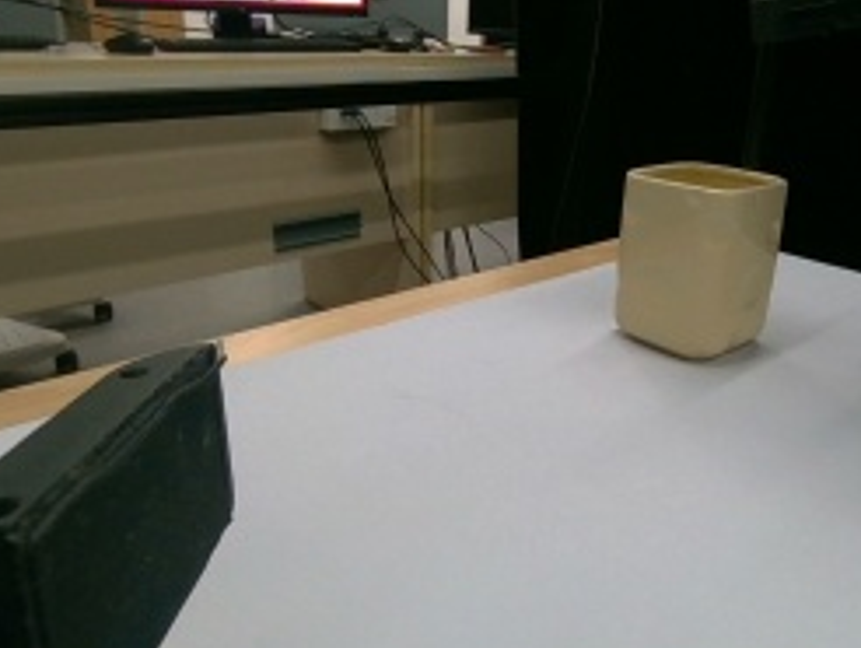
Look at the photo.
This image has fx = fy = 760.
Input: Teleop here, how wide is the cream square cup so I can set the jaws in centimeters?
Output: About 9.8 cm.
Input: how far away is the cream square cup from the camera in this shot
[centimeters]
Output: Estimated at 43.8 cm.
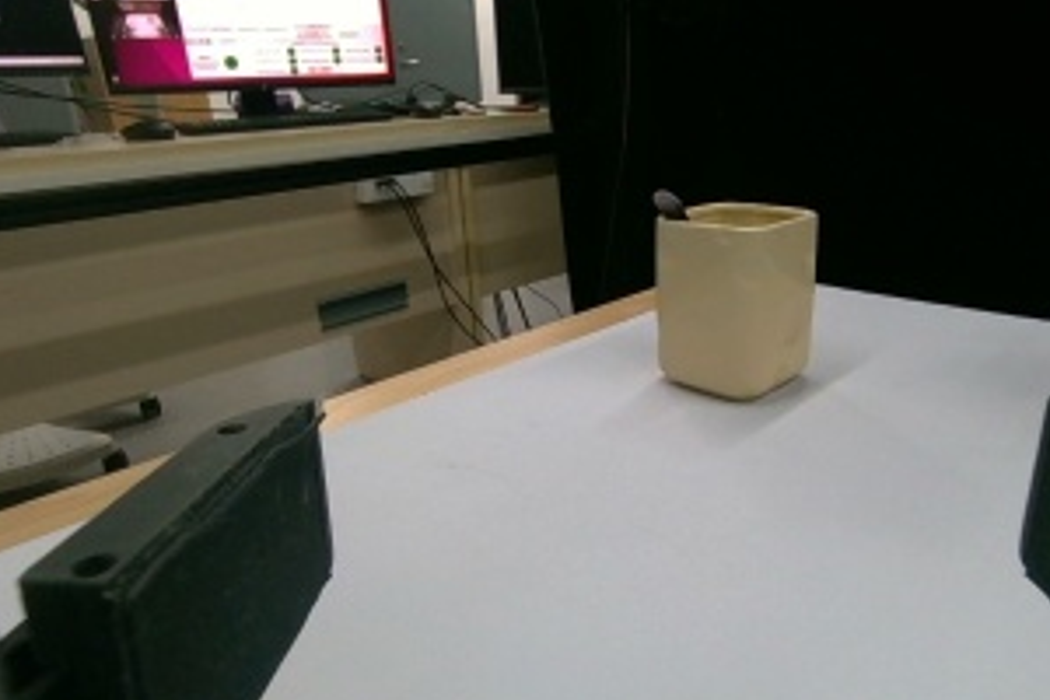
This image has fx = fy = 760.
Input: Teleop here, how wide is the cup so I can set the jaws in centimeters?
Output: About 9.9 cm.
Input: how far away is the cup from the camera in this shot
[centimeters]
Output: Estimated at 43.6 cm.
